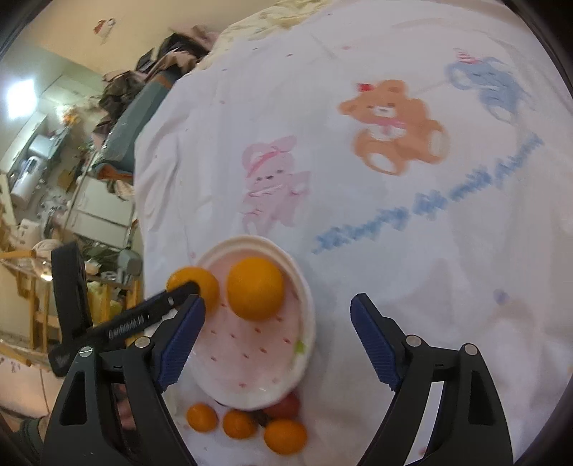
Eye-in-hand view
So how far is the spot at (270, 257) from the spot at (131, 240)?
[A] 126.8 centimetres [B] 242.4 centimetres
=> [B]
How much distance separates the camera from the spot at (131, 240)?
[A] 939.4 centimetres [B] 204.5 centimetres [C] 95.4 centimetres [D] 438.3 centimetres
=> [B]
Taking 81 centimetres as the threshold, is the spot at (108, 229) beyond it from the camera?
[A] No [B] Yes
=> [B]
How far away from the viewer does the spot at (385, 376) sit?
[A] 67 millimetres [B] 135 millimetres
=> [A]
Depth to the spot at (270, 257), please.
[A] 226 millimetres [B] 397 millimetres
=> [A]
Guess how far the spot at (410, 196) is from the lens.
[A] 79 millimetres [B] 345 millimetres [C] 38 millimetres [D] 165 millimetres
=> [D]
